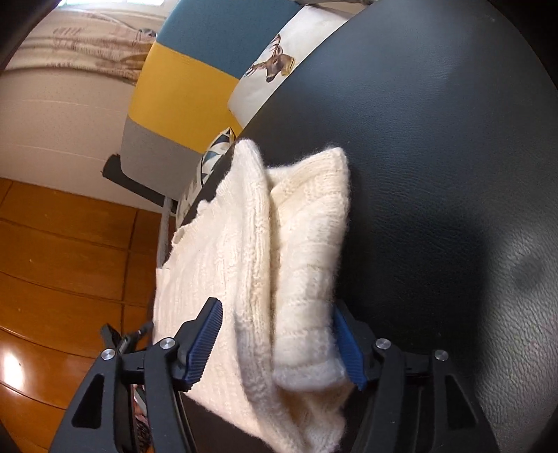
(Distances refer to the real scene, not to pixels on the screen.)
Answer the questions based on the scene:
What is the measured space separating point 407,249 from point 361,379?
6.6 cm

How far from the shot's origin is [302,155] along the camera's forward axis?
0.578 ft

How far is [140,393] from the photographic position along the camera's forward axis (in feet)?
0.973

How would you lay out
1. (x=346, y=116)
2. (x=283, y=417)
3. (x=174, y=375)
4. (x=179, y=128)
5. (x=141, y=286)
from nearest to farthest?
(x=174, y=375)
(x=283, y=417)
(x=346, y=116)
(x=179, y=128)
(x=141, y=286)

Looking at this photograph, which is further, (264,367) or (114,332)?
(114,332)

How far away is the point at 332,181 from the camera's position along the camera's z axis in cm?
12.2

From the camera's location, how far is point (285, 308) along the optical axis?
10.5 centimetres

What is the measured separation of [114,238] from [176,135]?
0.990 meters

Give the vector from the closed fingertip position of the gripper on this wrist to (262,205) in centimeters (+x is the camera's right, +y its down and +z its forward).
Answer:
(-0.9, -6.3, 2.2)

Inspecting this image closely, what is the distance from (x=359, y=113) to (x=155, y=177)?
3.700 feet

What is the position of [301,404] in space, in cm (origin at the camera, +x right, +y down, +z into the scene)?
(1.4, 8.7, 9.0)

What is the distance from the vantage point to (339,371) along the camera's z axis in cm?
8.6

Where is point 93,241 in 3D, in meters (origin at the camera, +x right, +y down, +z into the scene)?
(-1.300, -0.008, 1.136)

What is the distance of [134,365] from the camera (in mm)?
64

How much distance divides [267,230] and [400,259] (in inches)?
3.35

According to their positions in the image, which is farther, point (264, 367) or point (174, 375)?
point (264, 367)

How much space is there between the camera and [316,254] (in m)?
0.110

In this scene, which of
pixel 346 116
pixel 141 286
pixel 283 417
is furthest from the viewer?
pixel 141 286

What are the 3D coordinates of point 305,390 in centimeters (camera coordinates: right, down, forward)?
(1.5, 7.2, 8.6)

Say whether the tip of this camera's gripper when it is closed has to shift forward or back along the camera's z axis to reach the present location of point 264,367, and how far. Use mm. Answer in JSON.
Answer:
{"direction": "back", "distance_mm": 27}

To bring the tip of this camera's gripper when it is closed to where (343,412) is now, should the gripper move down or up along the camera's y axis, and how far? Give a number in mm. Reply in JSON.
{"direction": "down", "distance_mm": 63}

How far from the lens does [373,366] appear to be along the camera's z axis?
66 mm

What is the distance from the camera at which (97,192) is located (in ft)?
3.995

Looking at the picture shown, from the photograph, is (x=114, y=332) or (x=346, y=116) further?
(x=114, y=332)

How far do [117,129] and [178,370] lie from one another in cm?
141.2

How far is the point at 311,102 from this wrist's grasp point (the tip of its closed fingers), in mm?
189

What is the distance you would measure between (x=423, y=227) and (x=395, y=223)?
0.017 m
